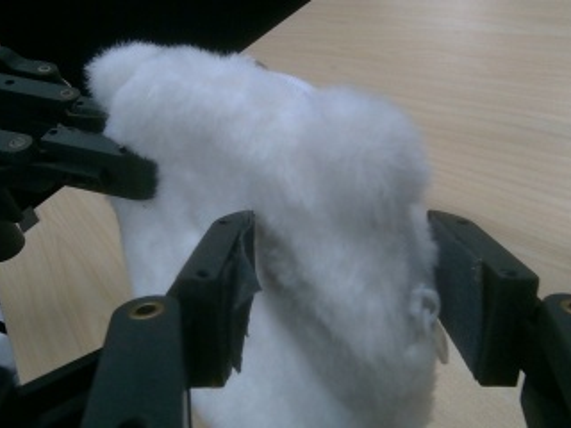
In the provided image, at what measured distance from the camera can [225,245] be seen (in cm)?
8.3

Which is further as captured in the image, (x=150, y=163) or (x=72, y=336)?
(x=72, y=336)

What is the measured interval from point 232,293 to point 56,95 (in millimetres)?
136

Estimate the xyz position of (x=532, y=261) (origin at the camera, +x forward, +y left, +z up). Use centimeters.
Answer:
(19.6, -13.0, -2.5)

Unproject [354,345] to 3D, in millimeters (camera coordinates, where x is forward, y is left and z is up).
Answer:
(92, -17, -31)

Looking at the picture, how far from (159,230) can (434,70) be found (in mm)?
305

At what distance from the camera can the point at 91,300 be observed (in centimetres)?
31.0

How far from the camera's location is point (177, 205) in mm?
144

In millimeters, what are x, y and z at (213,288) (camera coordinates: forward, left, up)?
(69, 13, -13)

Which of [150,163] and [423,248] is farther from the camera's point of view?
[150,163]

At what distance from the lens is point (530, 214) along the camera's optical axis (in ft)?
0.705

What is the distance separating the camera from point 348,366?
95 millimetres

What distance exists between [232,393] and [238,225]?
64 mm

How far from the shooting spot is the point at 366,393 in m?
0.095

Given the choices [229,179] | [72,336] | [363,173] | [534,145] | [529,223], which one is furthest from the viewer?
[72,336]

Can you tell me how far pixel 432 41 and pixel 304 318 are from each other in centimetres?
37.9

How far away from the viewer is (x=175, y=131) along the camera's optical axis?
0.449 feet

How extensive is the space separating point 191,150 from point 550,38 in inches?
13.46

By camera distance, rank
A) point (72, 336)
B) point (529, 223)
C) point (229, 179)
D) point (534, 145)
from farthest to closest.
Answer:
point (72, 336)
point (534, 145)
point (529, 223)
point (229, 179)

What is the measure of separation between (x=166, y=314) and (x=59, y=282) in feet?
1.085

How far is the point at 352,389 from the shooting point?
0.316 ft

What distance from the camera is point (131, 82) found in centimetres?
14.6

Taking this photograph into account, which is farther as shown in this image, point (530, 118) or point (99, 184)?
point (530, 118)
